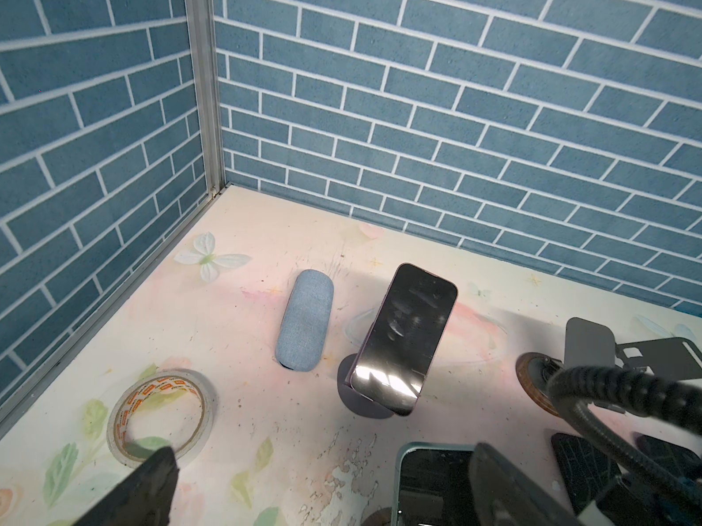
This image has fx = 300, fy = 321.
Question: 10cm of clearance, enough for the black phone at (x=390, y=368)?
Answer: yes

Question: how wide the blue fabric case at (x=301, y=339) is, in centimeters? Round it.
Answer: 6cm

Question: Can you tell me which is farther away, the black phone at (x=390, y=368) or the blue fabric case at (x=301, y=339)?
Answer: the blue fabric case

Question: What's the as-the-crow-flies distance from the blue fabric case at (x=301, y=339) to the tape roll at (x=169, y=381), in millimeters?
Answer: 154mm

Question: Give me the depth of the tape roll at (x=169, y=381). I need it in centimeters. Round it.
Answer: 33cm

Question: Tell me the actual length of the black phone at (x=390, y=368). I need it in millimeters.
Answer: 144mm

